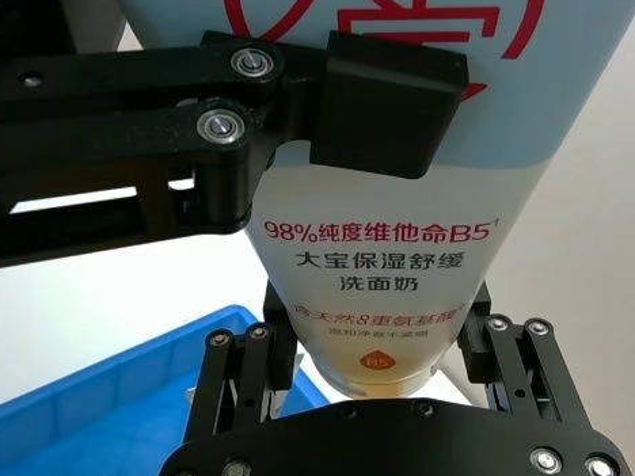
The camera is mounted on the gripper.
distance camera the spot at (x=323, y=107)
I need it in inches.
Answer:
Approx. 3.1 inches.
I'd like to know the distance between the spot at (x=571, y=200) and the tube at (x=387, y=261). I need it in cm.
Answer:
Approx. 37.4 centimeters.
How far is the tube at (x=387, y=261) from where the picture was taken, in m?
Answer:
Approx. 0.119 meters.
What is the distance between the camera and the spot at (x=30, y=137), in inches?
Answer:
Approx. 2.8 inches.
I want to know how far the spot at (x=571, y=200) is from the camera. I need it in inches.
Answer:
Approx. 17.1 inches.
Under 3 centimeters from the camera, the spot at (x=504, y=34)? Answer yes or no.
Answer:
No.
